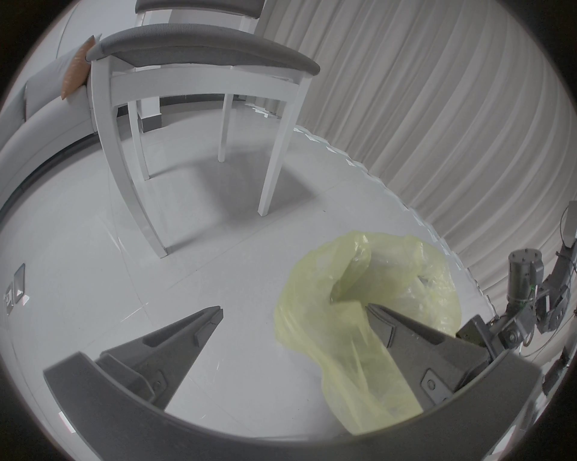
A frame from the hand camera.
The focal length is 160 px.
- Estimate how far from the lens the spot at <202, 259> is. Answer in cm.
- About 37.5 cm.
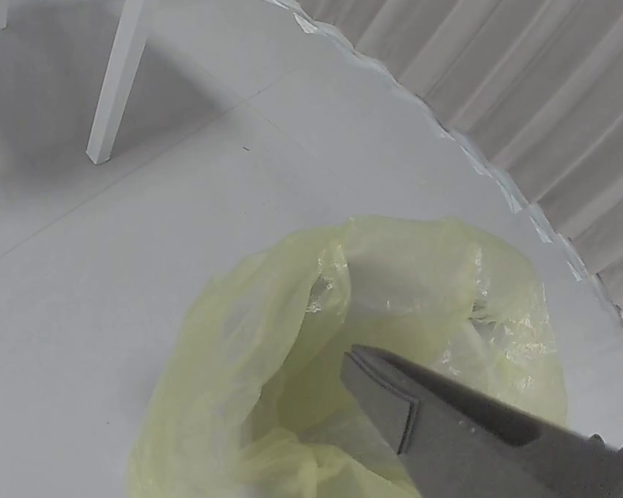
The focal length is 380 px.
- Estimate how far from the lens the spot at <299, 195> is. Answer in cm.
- About 67.7 cm.
